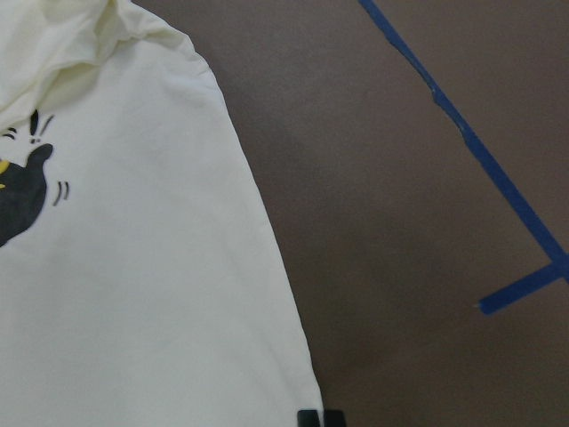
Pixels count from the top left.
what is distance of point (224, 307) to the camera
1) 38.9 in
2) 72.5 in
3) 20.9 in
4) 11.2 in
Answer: 4
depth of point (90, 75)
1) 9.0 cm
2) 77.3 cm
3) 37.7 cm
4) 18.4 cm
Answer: 3
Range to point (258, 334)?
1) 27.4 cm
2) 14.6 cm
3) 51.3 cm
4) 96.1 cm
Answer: 1
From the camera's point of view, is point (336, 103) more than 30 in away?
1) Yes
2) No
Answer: 2
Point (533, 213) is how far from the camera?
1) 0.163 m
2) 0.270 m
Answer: 2
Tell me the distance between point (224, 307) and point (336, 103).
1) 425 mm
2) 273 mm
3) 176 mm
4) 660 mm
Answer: 3
